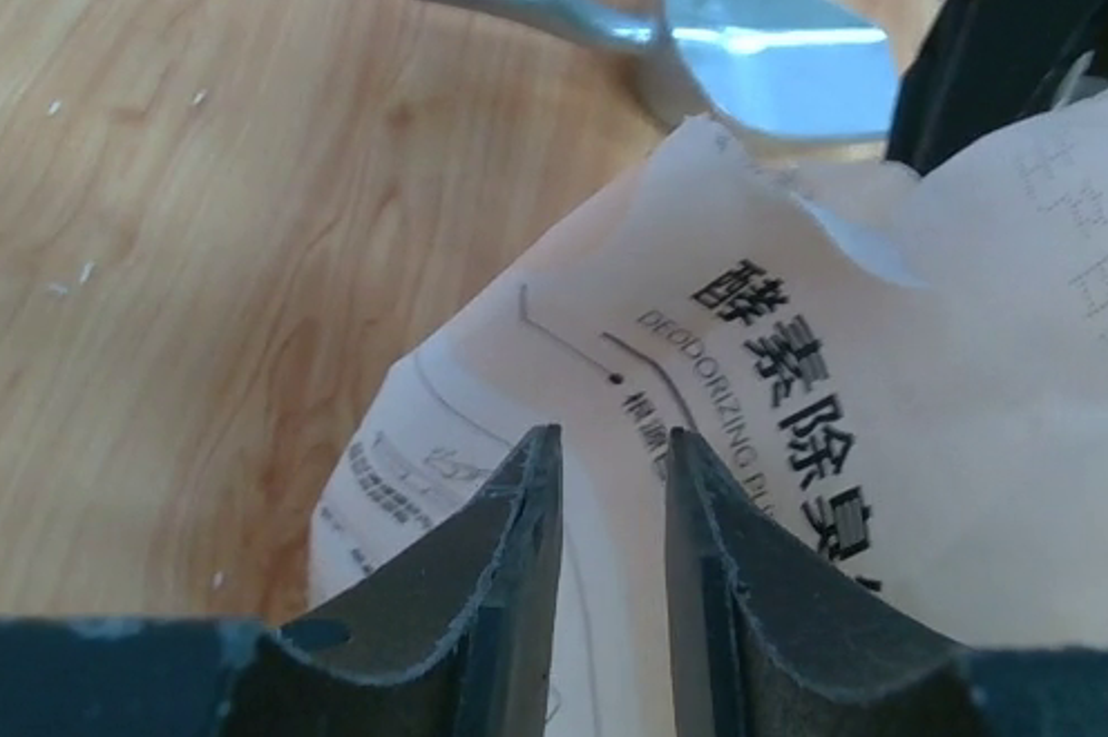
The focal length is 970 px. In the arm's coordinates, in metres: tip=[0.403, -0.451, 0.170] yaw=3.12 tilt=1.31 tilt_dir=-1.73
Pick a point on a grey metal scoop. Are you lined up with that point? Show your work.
Grey metal scoop: at (758, 56)
Going straight down, the gripper lands at: (603, 451)
Gap right in the image: about 0.133 m
Gap up in the image: about 0.212 m
Image right, in the arm's axes = (cos(yaw), sin(yaw)) = (cos(3.12), sin(3.12)) = (-1.000, 0.022)
Image up, in the arm's axes = (-sin(yaw), cos(yaw)) = (-0.022, -1.000)
Move = gap right * image right + gap up * image up = 0.133 * (-1.000, 0.022) + 0.212 * (-0.022, -1.000) = (-0.138, -0.209) m
Target = tip + move = (0.403, -0.451) + (-0.138, -0.209) = (0.265, -0.660) m
Length of the move = sqrt((-0.138)^2 + (-0.209)^2) = 0.250 m
Lined up (within 0.02 m)? 0.250 >= 0.02, so no
